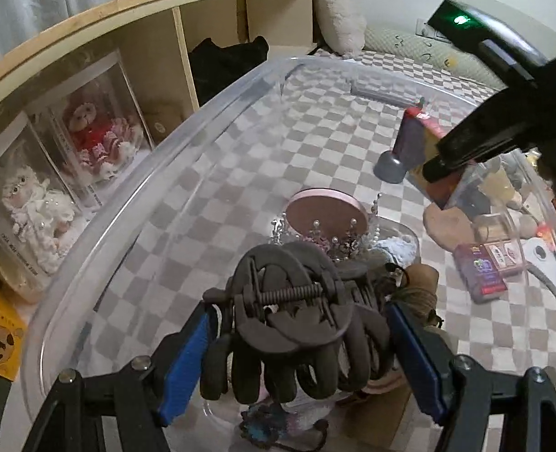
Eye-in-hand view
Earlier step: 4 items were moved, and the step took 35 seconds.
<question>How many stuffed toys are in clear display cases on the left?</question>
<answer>Two stuffed toys.</answer>
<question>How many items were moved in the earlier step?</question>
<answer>4 items were moved in the earlier step.</answer>
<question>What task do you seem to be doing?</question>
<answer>I seem to be sorting or moving small assorted items in or around a clear plastic bin.</answer>
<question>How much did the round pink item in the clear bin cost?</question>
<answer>I can't tell its price from the photo.</answer>
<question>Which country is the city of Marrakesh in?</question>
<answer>Morocco.</answer>
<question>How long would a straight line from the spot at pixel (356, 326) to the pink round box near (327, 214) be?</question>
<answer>around 21.8 cm</answer>
